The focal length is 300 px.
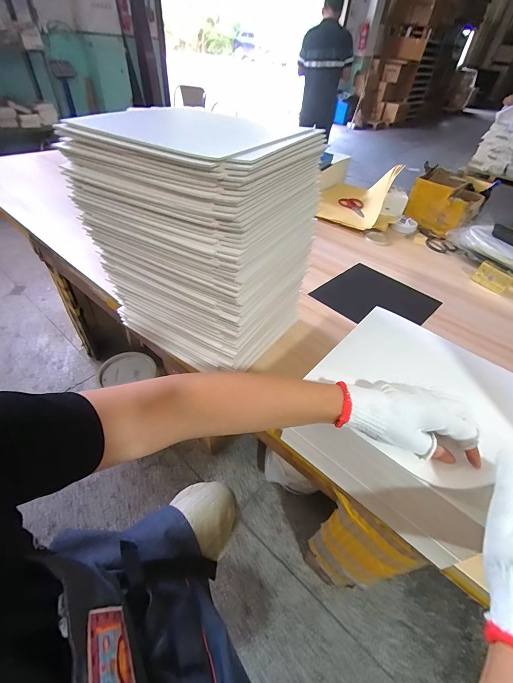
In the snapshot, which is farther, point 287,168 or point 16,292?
point 16,292

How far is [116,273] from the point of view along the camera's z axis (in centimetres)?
53.7

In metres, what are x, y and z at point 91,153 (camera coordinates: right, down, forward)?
(-0.218, -0.248, 0.395)

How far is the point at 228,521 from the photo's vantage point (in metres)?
0.684

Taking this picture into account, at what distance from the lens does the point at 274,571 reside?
100.6 centimetres

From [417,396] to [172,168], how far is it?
380mm

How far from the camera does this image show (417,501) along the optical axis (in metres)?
0.349

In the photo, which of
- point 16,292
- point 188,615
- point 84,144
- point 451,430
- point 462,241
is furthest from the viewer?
point 16,292

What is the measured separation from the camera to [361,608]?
3.155ft

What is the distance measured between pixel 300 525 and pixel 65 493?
2.869ft

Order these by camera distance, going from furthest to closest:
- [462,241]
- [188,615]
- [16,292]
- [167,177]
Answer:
[16,292] → [462,241] → [188,615] → [167,177]

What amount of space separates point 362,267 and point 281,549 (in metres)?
0.986

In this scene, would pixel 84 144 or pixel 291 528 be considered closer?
pixel 84 144

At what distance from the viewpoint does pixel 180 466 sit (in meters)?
1.252

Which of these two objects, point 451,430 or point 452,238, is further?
point 452,238

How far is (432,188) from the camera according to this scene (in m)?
1.001

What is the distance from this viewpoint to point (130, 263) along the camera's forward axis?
491 mm

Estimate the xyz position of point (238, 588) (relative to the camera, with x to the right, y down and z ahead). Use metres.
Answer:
(-0.059, 0.804, 0.973)

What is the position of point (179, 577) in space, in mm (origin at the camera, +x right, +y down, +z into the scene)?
(-132, 405, 513)

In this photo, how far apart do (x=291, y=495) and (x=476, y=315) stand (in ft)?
2.884

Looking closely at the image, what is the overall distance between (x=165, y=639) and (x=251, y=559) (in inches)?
27.67

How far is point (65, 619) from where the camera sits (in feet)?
0.680

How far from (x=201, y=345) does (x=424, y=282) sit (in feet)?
2.243
